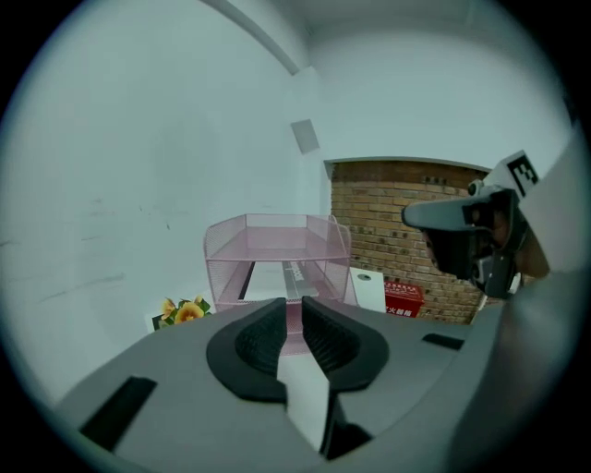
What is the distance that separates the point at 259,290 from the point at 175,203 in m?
0.368

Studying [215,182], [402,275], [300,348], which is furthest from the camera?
[402,275]

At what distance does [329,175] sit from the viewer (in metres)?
0.995

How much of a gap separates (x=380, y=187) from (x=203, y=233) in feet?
3.498

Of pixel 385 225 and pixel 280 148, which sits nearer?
pixel 280 148

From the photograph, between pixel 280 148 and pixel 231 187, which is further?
pixel 280 148

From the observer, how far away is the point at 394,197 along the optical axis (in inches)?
32.16

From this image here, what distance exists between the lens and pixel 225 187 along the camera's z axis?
48.7cm

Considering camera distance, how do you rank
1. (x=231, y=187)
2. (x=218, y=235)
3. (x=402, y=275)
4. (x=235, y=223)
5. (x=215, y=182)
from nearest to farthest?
(x=218, y=235) < (x=235, y=223) < (x=215, y=182) < (x=231, y=187) < (x=402, y=275)

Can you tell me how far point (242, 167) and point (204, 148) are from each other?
0.584 ft

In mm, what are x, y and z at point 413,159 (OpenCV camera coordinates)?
(736, -458, 634)

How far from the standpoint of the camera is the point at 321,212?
94.8 cm

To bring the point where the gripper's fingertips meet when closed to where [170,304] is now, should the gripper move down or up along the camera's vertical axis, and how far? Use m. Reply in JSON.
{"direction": "down", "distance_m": 0.079}

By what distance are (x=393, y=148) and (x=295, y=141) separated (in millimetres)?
631

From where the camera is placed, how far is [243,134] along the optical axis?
1.655 ft

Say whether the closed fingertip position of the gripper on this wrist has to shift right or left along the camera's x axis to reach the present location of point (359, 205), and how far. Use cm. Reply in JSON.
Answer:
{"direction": "right", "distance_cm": 47.8}

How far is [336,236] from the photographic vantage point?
24.7 centimetres

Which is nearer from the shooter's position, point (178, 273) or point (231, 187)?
point (178, 273)

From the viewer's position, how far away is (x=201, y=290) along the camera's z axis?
43.4cm

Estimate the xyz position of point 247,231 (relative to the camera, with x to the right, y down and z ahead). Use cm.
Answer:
(-16.2, -0.9, 48.3)

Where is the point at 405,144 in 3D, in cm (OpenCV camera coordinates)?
(67.5, -53.6, 61.1)

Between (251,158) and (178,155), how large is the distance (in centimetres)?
31.5

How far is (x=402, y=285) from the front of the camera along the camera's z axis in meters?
0.823

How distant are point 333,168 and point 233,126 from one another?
787 millimetres

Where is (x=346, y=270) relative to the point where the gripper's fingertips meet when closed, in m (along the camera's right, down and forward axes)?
(0.077, 0.005, 0.100)

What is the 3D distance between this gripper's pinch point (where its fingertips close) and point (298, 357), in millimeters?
245

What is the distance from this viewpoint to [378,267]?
0.929 meters
